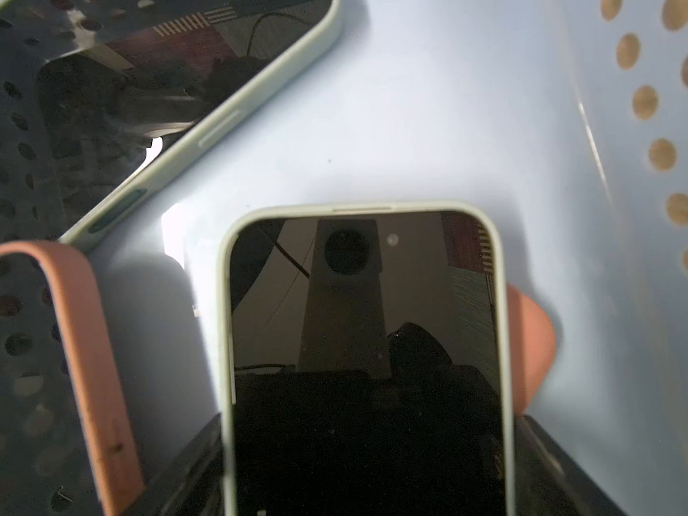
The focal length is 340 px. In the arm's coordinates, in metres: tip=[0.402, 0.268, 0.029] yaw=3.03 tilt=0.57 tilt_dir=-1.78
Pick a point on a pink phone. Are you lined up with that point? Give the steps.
Pink phone: pixel (531, 343)
Spot straight below the gripper: (375, 423)
Gap right in the image: about 0.042 m
Gap up in the image: about 0.025 m
Image right, in the arm's axes = (cos(yaw), sin(yaw)) = (cos(3.03), sin(3.03)) = (-0.994, 0.111)
Image up, in the arm's axes = (-sin(yaw), cos(yaw)) = (-0.111, -0.994)
Move = gap right * image right + gap up * image up = 0.042 * (-0.994, 0.111) + 0.025 * (-0.111, -0.994) = (-0.045, -0.020) m
New position = tip + move = (0.402, 0.268) + (-0.045, -0.020) = (0.357, 0.248) m
Length of the move = sqrt((-0.045)^2 + (-0.020)^2) = 0.049 m
Lined up (within 0.02 m)? 0.049 >= 0.02, so no
